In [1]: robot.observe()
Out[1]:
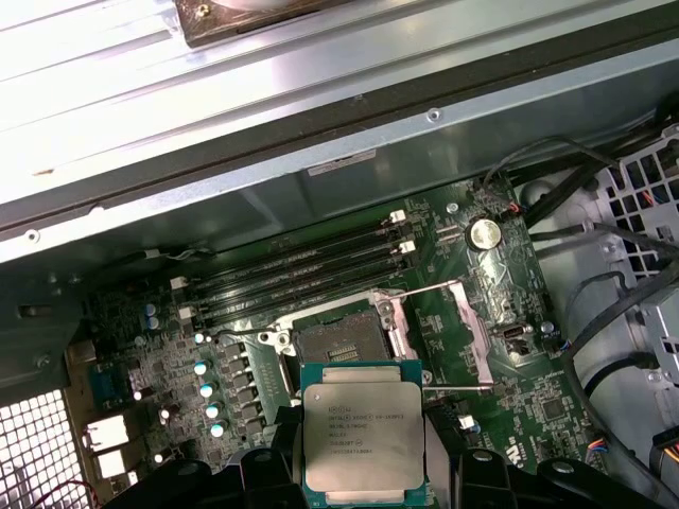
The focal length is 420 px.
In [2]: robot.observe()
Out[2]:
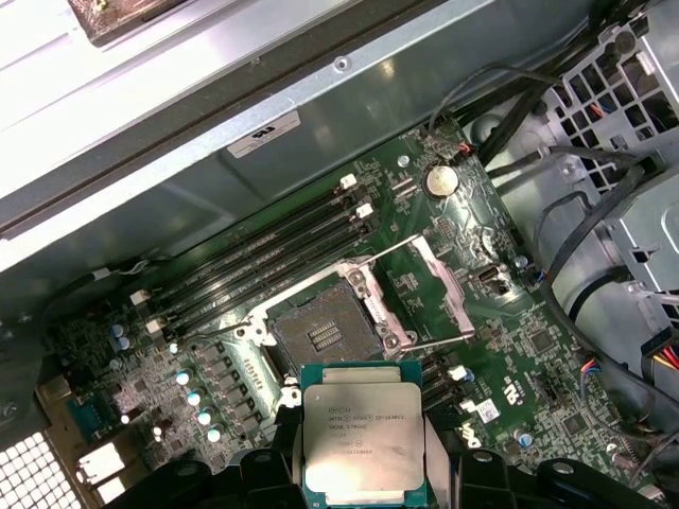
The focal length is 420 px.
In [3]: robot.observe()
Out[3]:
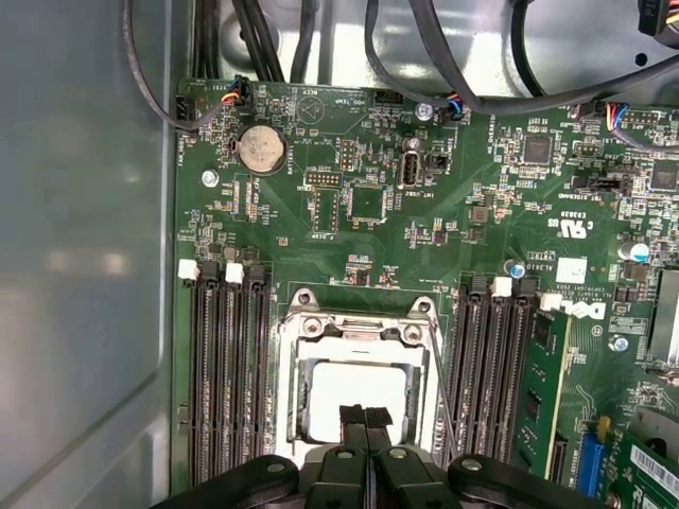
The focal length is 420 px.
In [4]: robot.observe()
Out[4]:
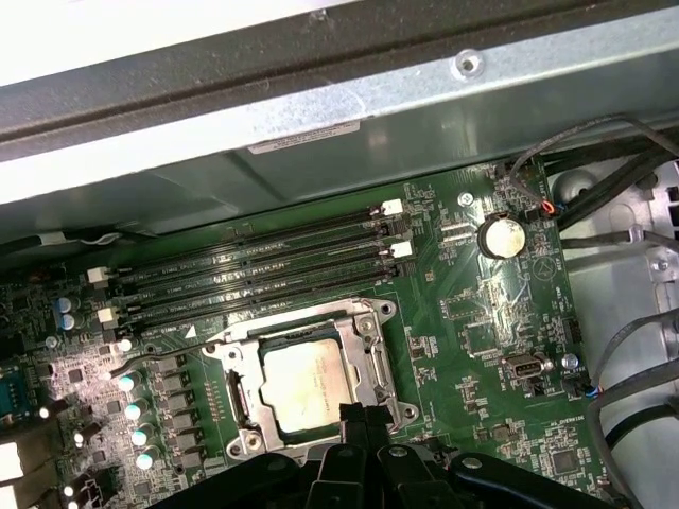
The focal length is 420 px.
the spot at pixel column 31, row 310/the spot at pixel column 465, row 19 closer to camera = the spot at pixel column 465, row 19
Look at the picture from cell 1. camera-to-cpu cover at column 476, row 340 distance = 11 inches
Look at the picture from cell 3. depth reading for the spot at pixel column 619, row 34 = 8 inches
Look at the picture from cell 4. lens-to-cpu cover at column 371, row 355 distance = 8 inches
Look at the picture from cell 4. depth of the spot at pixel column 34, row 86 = 3 inches
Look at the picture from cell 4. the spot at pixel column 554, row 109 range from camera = 6 inches
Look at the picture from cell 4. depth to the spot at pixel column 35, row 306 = 9 inches
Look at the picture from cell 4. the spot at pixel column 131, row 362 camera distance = 9 inches
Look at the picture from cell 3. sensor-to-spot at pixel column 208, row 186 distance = 8 inches
